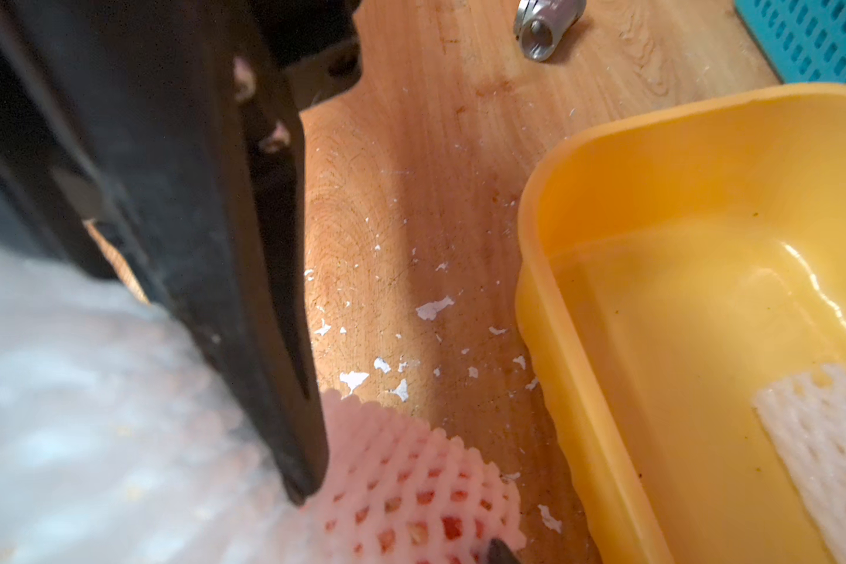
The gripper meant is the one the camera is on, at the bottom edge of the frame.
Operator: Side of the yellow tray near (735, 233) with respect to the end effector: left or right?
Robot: right
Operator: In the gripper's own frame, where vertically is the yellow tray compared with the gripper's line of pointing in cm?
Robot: 4.3cm up
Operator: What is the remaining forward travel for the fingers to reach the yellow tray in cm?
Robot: 13.9cm
